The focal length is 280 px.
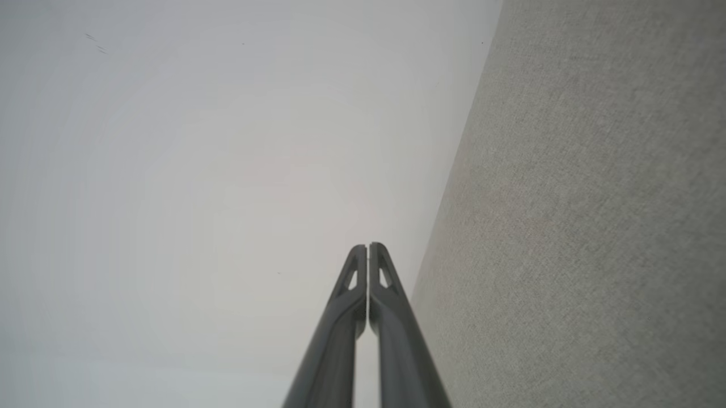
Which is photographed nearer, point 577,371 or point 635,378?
point 635,378

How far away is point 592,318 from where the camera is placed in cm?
15.4

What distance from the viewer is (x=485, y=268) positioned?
0.888ft

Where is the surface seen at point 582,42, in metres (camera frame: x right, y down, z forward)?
(0.145, -0.106, 0.179)

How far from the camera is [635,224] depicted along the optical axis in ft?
0.446

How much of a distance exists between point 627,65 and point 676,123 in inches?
1.84

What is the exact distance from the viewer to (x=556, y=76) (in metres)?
0.203

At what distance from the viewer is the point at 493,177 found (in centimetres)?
27.5

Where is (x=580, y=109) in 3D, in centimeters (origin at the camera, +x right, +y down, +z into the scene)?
(13.9, -6.0, 17.6)

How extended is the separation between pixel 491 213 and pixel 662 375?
6.60 inches

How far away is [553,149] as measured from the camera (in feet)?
0.645

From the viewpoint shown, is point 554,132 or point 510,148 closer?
point 554,132

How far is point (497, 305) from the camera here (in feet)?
0.803

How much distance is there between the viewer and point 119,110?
0.481 m

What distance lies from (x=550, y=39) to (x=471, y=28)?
355mm

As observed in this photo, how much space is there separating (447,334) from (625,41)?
1.055ft

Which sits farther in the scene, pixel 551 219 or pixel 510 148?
pixel 510 148

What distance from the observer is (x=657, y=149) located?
12.8 centimetres

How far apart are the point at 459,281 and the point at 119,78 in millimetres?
618

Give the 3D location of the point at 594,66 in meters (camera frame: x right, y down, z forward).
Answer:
(0.144, -0.085, 0.169)

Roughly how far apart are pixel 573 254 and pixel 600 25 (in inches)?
5.62

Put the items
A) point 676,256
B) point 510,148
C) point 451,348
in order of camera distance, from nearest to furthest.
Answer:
1. point 676,256
2. point 510,148
3. point 451,348

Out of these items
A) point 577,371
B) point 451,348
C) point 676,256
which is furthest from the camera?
point 451,348
